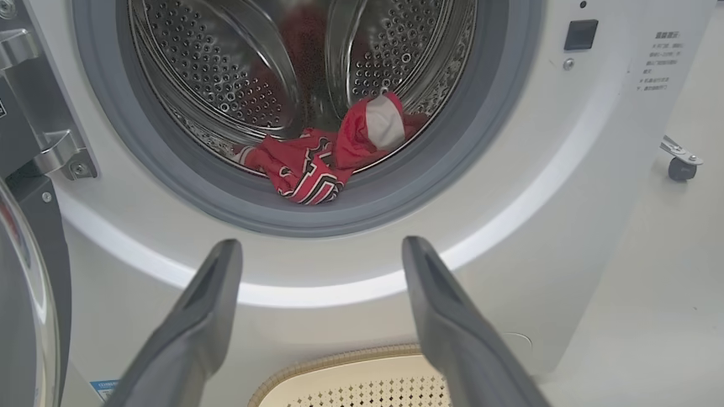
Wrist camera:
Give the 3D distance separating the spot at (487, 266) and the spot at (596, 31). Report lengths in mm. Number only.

212

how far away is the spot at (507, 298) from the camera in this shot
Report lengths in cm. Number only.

43.9

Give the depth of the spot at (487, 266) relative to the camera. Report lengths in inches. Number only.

15.8

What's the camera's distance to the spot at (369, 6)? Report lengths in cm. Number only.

54.8

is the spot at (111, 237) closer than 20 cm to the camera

Nope

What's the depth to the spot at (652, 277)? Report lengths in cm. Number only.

73.6

